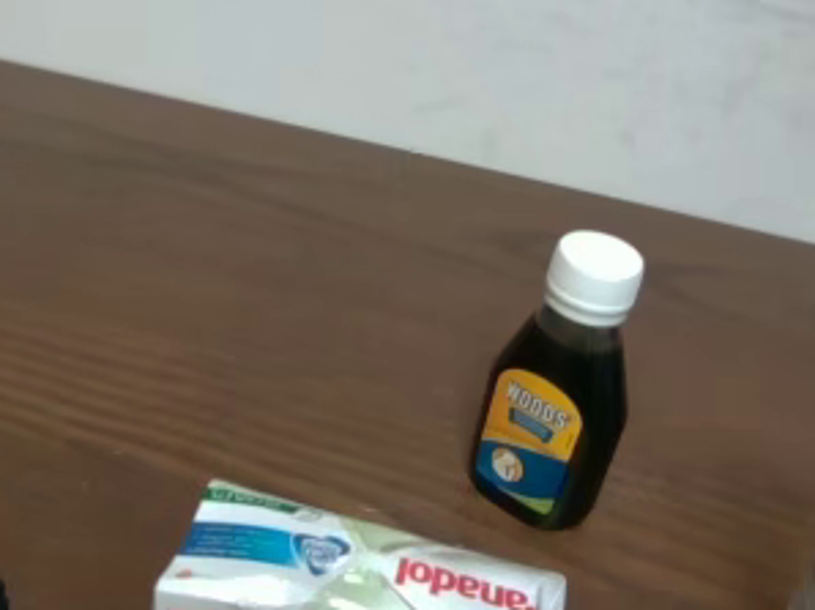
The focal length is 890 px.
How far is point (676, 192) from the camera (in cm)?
60.3
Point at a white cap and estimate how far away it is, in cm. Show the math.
Location: (589, 283)
Endpoints: (550, 264), (636, 293)
Apparent span = √((636 - 550)² + (293 - 264)²) = 91 px
Real span ≈ 3.0 cm
Distance = focal length × real span / apparent span = 890 × 3.0 / 91 = 29.3 cm
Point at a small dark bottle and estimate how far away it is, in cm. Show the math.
Location: (553, 417)
Endpoints: (501, 357), (623, 398)
Apparent span = √((623 - 501)² + (398 - 357)²) = 129 px
Real span ≈ 4.5 cm
Distance = focal length × real span / apparent span = 890 × 4.5 / 129 = 31.0 cm
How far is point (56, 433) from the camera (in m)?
0.346
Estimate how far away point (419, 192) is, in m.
0.575
